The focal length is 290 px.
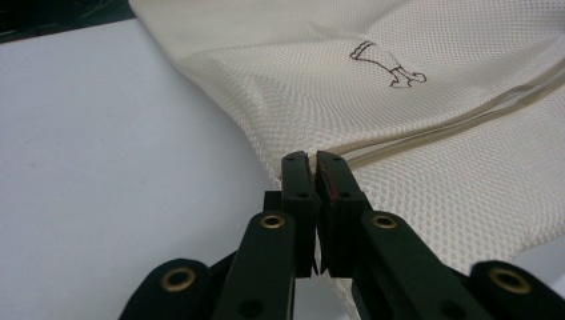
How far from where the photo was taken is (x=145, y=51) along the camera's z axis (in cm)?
29.8

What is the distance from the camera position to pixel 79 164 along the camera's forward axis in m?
0.209

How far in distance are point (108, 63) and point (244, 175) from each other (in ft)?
0.619

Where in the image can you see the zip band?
(427, 134)

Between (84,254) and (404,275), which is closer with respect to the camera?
(404,275)

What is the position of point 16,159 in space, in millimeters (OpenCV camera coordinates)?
(-192, -1, 207)

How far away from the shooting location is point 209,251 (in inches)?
7.12

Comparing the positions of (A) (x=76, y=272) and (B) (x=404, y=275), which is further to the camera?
(A) (x=76, y=272)

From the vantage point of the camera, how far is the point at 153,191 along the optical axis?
0.202m

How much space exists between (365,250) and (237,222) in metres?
0.137

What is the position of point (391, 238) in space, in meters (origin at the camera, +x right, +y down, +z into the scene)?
(0.025, 0.018, 0.066)

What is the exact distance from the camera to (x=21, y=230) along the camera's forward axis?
0.177 metres

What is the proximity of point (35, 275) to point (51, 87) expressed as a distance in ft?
0.562

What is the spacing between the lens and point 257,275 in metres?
0.056

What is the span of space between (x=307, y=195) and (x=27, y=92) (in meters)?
0.290

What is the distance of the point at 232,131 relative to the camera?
0.792 feet

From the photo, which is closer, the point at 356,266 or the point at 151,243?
the point at 356,266

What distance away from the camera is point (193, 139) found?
233 millimetres
